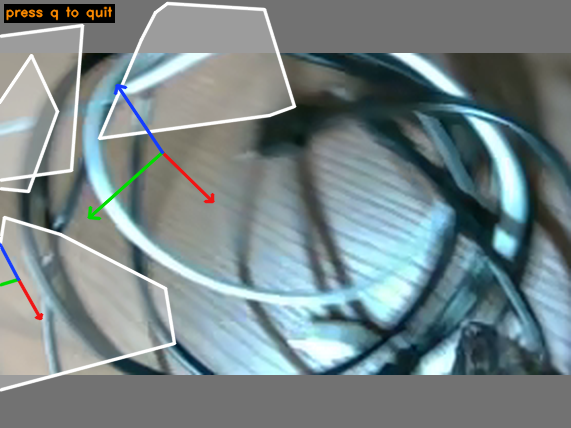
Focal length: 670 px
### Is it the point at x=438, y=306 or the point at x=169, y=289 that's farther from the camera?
Of the point at x=438, y=306 and the point at x=169, y=289, the one farther from the camera is the point at x=169, y=289.

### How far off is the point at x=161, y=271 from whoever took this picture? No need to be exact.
The point at x=161, y=271 sits 27 cm from the camera.

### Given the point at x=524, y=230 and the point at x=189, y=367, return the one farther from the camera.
Looking at the point at x=524, y=230 and the point at x=189, y=367, the one further back is the point at x=189, y=367.

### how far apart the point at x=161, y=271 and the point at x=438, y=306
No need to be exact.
The actual distance between the point at x=161, y=271 and the point at x=438, y=306 is close to 11 cm.

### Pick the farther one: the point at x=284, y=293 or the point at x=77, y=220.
Checking the point at x=284, y=293 against the point at x=77, y=220, the farther from the camera turns out to be the point at x=77, y=220.

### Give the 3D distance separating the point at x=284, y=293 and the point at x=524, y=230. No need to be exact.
The point at x=284, y=293 and the point at x=524, y=230 sit about 8 cm from each other.

